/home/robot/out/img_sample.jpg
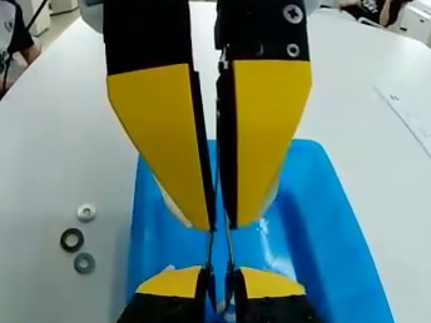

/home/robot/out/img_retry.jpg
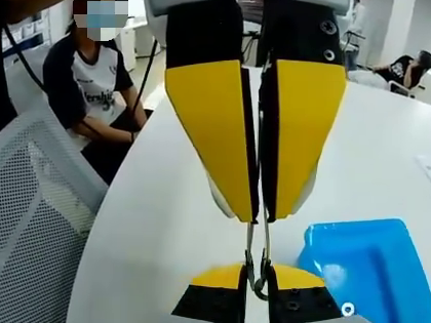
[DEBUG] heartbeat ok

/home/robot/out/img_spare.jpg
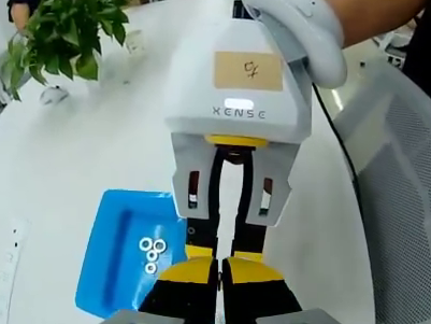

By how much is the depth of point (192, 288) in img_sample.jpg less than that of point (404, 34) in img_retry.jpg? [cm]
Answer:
208.9
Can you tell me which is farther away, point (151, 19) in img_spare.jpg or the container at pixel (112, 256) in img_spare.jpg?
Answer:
point (151, 19) in img_spare.jpg
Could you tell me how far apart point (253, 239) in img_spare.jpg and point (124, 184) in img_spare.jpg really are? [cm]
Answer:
26.9
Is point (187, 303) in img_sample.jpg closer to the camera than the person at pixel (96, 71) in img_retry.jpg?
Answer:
Yes
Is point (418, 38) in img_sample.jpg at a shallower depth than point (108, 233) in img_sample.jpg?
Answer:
No
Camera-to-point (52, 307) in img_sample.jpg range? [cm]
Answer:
12.9
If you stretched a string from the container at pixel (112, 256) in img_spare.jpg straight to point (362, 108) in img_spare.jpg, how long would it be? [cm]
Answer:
46.3
